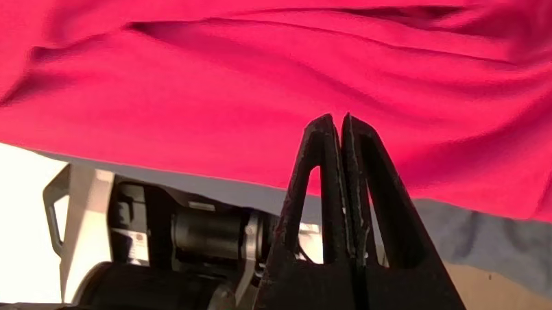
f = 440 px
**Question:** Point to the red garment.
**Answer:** (270, 34)

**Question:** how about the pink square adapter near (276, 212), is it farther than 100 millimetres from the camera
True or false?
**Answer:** I can't find the pink square adapter in this picture.

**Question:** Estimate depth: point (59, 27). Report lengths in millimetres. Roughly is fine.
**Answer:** 239 millimetres.

